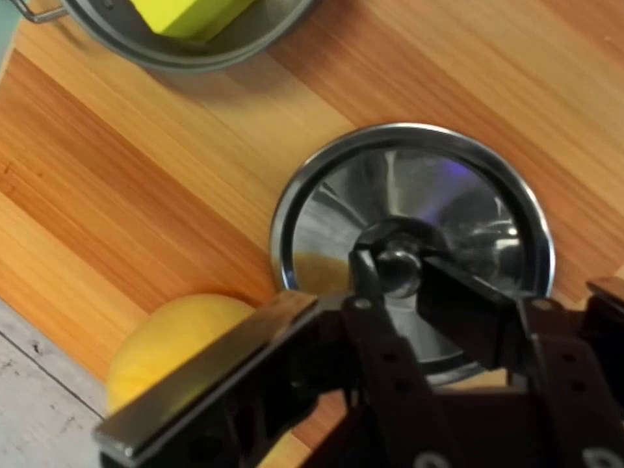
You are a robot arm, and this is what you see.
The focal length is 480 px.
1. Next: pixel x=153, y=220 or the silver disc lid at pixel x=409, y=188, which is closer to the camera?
the silver disc lid at pixel x=409, y=188
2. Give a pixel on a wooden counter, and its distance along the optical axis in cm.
x=171, y=208, 19.9 cm
